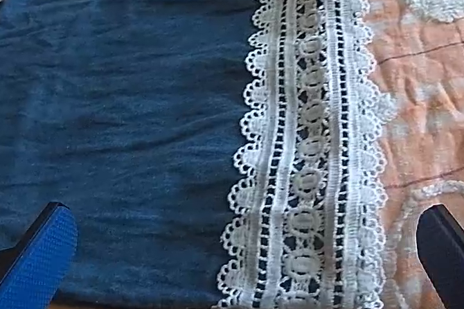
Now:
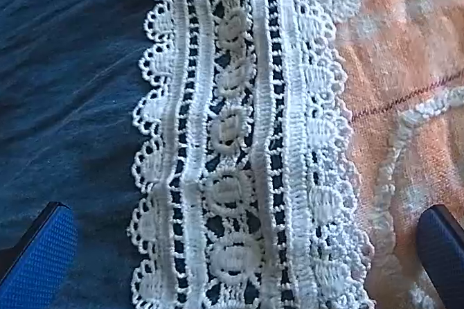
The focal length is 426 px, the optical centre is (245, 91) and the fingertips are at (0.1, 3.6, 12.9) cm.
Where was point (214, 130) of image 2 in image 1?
[295, 180]
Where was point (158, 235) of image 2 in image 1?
[247, 244]
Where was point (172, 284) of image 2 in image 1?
[253, 277]
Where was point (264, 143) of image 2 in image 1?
[334, 195]
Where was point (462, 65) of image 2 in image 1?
[455, 167]
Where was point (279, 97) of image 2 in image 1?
[344, 168]
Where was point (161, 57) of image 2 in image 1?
[256, 121]
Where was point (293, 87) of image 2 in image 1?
[353, 163]
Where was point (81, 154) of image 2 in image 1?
[182, 178]
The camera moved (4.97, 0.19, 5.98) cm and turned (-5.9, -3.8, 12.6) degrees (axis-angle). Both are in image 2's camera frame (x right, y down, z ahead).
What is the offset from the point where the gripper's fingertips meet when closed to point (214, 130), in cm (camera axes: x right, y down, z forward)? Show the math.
Match in image 1: (295, 180)
Lens distortion: small
Corrected for the turn = (295, 180) rotated by (5.9, 3.8, -12.6) degrees = (336, 120)
Parallax in x = 336 - 214 = 122 px
Pixels from centre = 336 - 245 = 91 px
Depth = (focal length * move right - pixels from centre * move ahead) / parallax = (426 * 4.97 - 91 * 5.98) / 122 = (2117.22 - 544.18) / 122 = 1573.04 / 122 = 12.9 cm
Right of the camera = (x - centre x) * depth / focal length = (214 - 245) * 12.9 / 426 = -0.9 cm
Down from the camera = (y - centre y) * depth / focal length = (130 - 91) * 12.9 / 426 = 1.2 cm
Offset = (right, down, depth) - fingertips = (-0.9, 1.2, 12.9) - (0.1, 3.6, 12.9) = (-1.0, -2.4, 0.0) cm
Would closing now pinch that exact spot? no
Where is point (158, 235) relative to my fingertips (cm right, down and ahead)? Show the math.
Match in image 1: (247, 244)
Lens distortion: significant, but it mostly cancels in the depth
Corrected for the turn = (247, 244) rotated by (5.9, 3.8, -12.6) degrees = (302, 190)
Parallax in x = 302 - 158 = 144 px
Pixels from centre = 302 - 245 = 57 px
Depth = (focal length * move right - pixels from centre * move ahead) / parallax = (426 * 4.97 - 57 * 5.98) / 144 = (2117.22 - 340.86) / 144 = 1776.36 / 144 = 12.3 cm
Right of the camera: about -2.7 cm
Down from the camera: about 4.4 cm
Offset = (right, down, depth) - fingertips = (-2.7, 4.4, 12.3) - (0.1, 3.6, 12.9) = (-2.8, 0.8, -0.6) cm
Would closing now pinch that exact spot? maybe
